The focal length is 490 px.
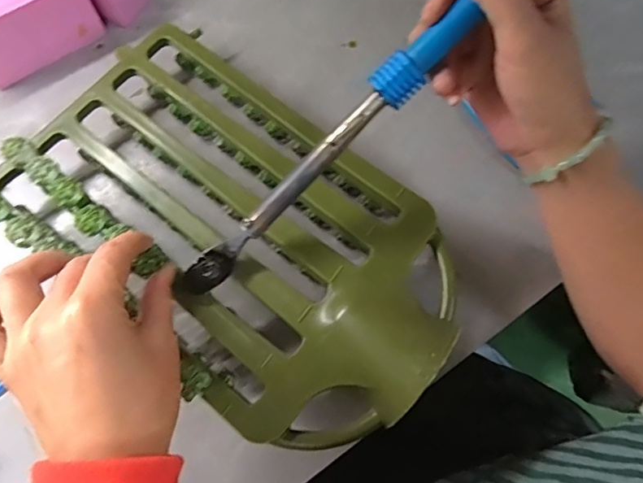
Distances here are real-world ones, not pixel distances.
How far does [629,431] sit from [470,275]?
14.5cm

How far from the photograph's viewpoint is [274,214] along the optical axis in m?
0.31

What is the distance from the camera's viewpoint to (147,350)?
251mm

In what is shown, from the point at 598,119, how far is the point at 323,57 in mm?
253

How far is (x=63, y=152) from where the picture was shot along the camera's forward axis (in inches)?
15.88

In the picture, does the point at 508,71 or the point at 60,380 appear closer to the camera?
the point at 60,380

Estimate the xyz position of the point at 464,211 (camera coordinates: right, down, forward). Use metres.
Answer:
(0.119, -0.026, 0.412)

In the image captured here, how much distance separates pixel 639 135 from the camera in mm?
434

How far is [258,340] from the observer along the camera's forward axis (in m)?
0.33

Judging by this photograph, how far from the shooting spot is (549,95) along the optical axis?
10.65 inches

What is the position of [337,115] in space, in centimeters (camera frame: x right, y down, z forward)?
(1.4, -10.9, 42.4)

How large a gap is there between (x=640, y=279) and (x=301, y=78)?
311mm

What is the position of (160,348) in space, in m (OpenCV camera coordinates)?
(-0.084, 0.056, 0.260)

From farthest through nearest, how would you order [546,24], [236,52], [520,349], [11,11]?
[520,349], [236,52], [11,11], [546,24]

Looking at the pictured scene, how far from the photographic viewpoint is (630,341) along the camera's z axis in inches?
13.50

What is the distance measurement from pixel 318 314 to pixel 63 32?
32.8cm

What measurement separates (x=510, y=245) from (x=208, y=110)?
26.5 cm

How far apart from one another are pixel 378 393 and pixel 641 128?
33.9 centimetres

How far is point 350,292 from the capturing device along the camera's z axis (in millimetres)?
335

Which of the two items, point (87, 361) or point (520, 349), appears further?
point (520, 349)

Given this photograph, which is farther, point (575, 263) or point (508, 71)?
point (575, 263)

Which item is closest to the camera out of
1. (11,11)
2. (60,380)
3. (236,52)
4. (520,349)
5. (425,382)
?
(60,380)

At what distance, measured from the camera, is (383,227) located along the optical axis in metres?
0.35
